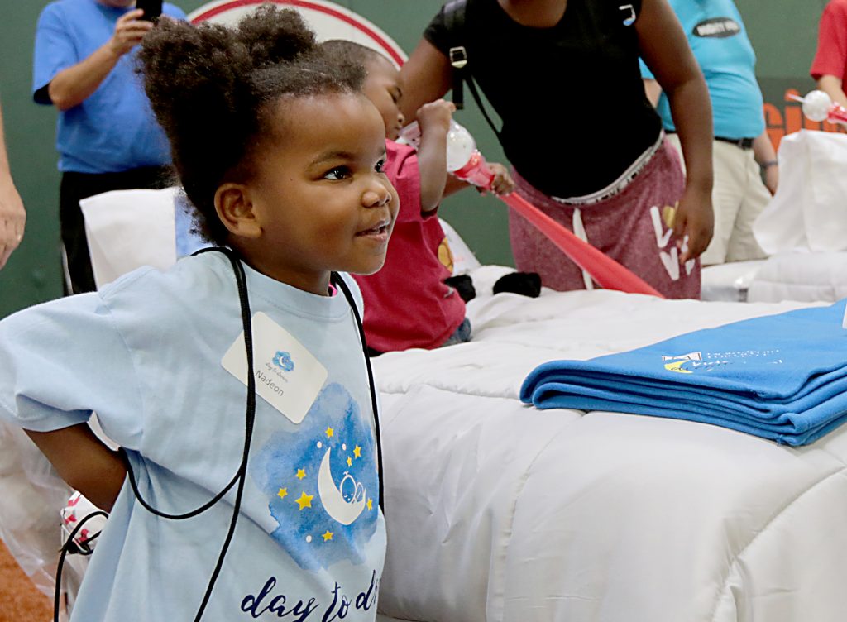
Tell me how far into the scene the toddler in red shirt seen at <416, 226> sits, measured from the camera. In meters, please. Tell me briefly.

Roughly 2.37 meters.

